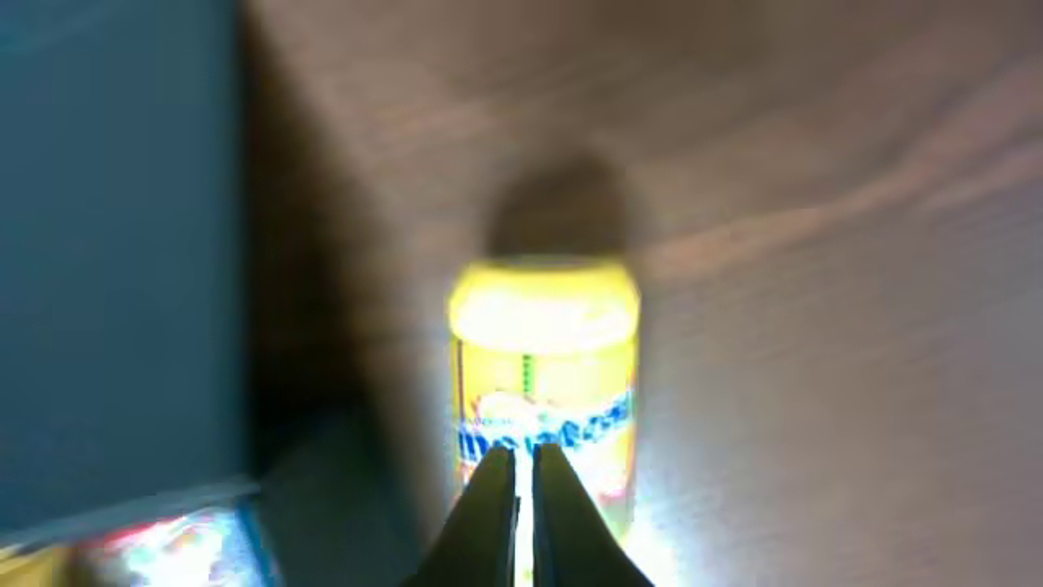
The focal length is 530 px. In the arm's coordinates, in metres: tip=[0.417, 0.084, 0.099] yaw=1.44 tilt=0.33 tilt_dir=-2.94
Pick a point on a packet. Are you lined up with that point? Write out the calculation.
Packet: at (543, 353)
Where the gripper would land: (538, 392)
Error right in the image ≈ 0.001 m
Error up in the image ≈ 0.011 m
Image right, in the arm's axes = (cos(yaw), sin(yaw)) = (cos(1.44), sin(1.44)) = (0.130, 0.991)
Image up, in the arm's axes = (-sin(yaw), cos(yaw)) = (-0.991, 0.130)
Move = error right × image right + error up × image up = 0.001 × (0.130, 0.991) + 0.011 × (-0.991, 0.130) = (-0.011, 0.002) m
Target = tip + move = (0.417, 0.084) + (-0.011, 0.002) = (0.406, 0.086) m
Distance to move = √((-0.011)² + 0.002²) = 0.011 m
Lined up (within 0.02 m)? 0.011 < 0.02, so yes
